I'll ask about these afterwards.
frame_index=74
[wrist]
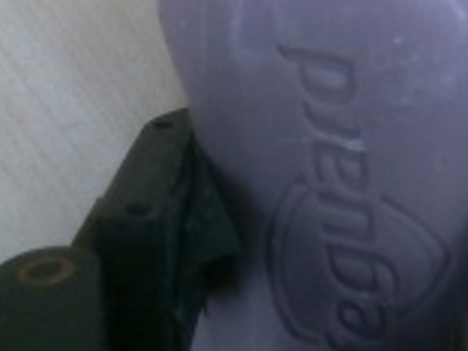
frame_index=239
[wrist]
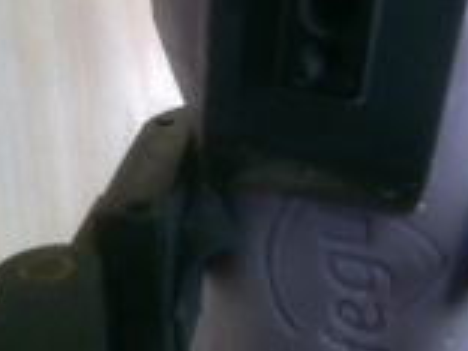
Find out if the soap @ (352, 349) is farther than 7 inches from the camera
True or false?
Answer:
false
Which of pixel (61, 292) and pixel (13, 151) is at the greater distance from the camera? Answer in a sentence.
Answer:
For pixel (61, 292) versus pixel (13, 151), the deeper object is pixel (13, 151).
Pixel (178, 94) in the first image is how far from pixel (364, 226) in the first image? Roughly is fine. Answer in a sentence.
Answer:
The distance separating pixel (364, 226) in the first image and pixel (178, 94) in the first image is roughly 2 inches.
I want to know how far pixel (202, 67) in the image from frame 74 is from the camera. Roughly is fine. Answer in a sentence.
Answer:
Looking through the camera, pixel (202, 67) in the image from frame 74 is about 3 inches away.
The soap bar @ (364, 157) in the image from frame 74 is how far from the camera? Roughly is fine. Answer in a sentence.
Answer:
In camera coordinates, the soap bar @ (364, 157) in the image from frame 74 has a depth of 3 inches.
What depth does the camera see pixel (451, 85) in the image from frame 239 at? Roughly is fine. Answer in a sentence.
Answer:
Pixel (451, 85) in the image from frame 239 has a depth from the camera of 3 inches.
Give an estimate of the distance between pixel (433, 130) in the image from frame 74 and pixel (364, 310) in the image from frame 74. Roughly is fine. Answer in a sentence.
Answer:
Pixel (364, 310) in the image from frame 74 lies at a distance from pixel (433, 130) in the image from frame 74 of about 1 inch.
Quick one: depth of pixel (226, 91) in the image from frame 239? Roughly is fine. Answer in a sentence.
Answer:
The camera sees pixel (226, 91) in the image from frame 239 at a depth of 3 inches.
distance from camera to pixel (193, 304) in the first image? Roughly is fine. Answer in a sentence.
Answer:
Pixel (193, 304) in the first image appears at a camera distance of 3 inches.
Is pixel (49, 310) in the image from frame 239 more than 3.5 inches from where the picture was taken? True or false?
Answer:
false
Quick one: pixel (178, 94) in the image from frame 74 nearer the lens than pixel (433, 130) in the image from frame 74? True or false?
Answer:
false
